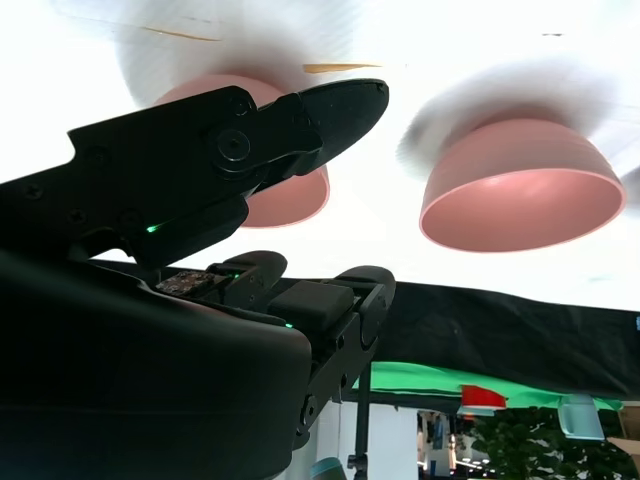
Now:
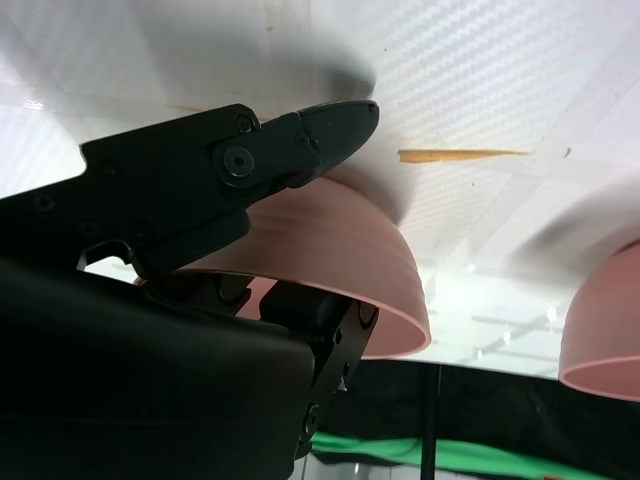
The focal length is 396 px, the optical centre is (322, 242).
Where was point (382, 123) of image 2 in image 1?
[289, 42]
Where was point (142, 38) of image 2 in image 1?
out of view
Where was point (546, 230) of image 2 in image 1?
[411, 130]
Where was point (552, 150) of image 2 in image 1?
[397, 63]
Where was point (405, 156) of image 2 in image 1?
[307, 68]
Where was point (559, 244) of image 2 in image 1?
[423, 143]
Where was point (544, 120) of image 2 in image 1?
[386, 41]
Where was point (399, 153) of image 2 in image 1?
[303, 66]
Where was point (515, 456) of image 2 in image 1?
[437, 370]
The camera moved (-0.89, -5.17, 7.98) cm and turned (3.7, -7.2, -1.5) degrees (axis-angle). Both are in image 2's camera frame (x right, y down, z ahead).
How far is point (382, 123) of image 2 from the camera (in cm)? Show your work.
Same point in image 1: (289, 42)
Lens distortion: small
Corrected for the turn = (289, 42) rotated by (-3.7, 7.2, 1.5) degrees = (344, 73)
Disparity in y = 73 - 123 = -50 px
Pixels from centre = 73 - 242 = -169 px
Depth = (focal length · move down - pixels from centre · move ahead) / disparity = (396 · (-5.17) - (-169) · 7.98) / (-50) = (-2047.32 - (-1348.62)) / (-50) = -698.7 / (-50) = 14.0 cm
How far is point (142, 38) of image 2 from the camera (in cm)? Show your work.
Same point in image 1: out of view, so can't triangulate
Depth by eye ≈ 11.5 cm
